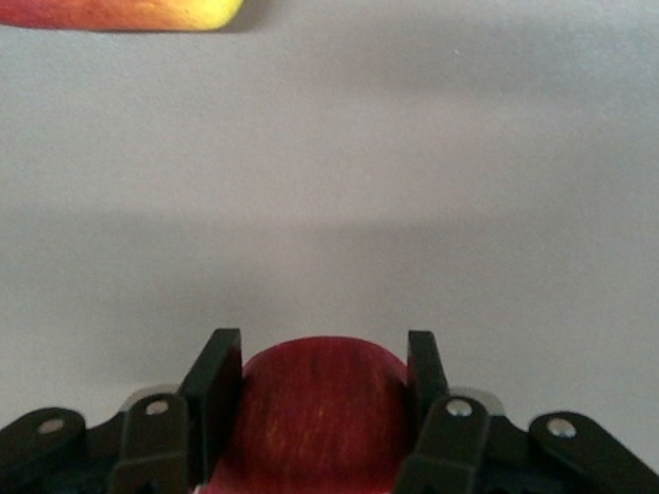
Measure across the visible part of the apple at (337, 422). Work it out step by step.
Real size ≈ 3.9 cm
Endpoints: (236, 422), (409, 422)
Size in the image = 409 − 236 = 173 px
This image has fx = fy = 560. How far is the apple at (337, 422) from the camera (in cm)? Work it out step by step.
Depth = focal length × real size / size in the image = 560 × 3.9 / 173 = 12.6 cm
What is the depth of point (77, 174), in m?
0.237
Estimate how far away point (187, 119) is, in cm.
23.5
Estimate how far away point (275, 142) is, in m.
0.241
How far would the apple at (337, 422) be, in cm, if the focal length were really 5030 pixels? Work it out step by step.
Depth = focal length × real size / size in the image = 5030 × 3.9 / 173 = 113.4 cm
